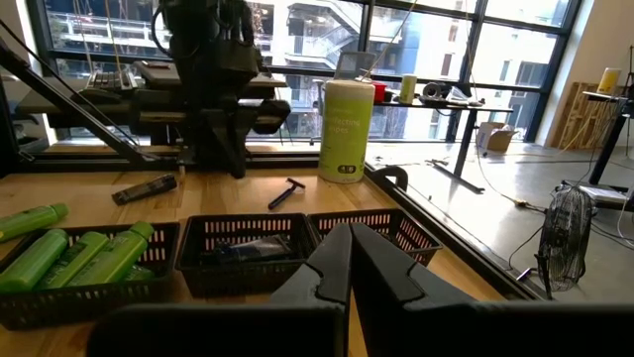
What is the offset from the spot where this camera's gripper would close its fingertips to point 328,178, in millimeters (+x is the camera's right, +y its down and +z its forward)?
(0, -18, 603)

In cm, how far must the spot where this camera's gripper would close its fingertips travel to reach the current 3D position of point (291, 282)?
4.7

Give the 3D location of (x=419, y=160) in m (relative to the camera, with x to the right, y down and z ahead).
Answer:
(1.088, -0.209, 3.650)

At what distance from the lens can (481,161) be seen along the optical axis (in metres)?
3.92

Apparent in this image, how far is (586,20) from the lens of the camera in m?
4.08

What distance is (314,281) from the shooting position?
0.07 meters

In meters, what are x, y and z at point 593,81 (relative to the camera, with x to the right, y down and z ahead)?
(3.749, -1.342, 4.426)

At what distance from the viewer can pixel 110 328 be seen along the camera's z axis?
0.115 ft

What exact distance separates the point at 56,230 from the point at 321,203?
0.39m

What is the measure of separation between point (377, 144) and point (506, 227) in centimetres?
191.1

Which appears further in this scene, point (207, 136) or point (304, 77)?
point (304, 77)

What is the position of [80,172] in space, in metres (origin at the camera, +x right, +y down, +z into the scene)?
(-0.480, -0.013, 0.630)

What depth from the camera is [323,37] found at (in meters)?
3.44

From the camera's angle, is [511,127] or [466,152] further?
[511,127]

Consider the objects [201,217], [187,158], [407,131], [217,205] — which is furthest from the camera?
[407,131]

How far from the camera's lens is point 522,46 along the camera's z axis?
13.656 feet

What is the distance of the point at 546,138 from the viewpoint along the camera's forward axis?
4.65 metres

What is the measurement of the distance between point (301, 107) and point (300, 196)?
3.10 metres

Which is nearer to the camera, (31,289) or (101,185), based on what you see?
(31,289)

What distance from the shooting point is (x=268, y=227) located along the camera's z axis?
445mm

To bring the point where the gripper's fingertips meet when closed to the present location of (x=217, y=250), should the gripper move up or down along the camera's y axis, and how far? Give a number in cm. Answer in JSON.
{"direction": "down", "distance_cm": 6.6}

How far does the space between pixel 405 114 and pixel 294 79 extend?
1437 millimetres

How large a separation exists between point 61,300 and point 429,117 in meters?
4.20

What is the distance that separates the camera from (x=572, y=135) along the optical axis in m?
4.69

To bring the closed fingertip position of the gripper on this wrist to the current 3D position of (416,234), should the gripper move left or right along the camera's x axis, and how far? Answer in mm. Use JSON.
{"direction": "right", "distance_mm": 121}

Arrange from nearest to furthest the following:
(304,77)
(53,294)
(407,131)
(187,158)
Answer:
(53,294), (187,158), (304,77), (407,131)

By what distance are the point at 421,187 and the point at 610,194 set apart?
1631 millimetres
